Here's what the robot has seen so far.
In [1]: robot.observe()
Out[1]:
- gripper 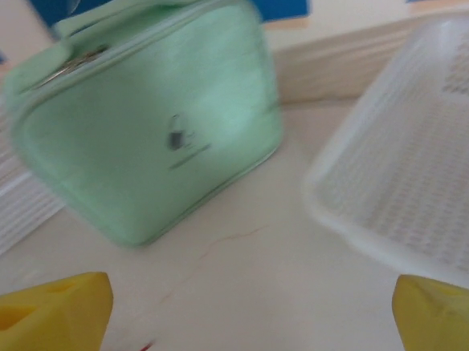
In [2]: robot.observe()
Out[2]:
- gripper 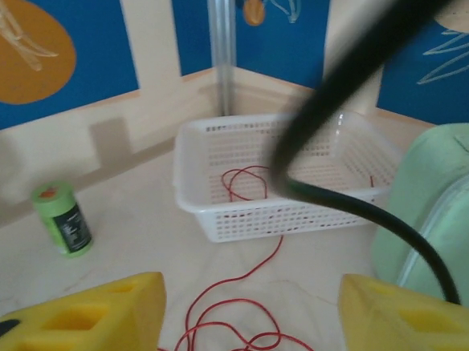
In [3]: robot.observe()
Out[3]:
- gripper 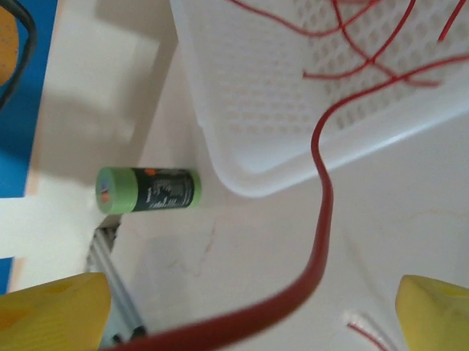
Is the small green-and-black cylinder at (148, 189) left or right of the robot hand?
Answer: left
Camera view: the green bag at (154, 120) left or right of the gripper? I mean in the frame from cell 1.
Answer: left
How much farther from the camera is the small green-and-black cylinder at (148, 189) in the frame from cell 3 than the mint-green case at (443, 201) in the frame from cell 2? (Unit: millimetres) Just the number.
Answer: 67
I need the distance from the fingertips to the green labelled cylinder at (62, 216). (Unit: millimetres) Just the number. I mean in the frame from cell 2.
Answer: 409
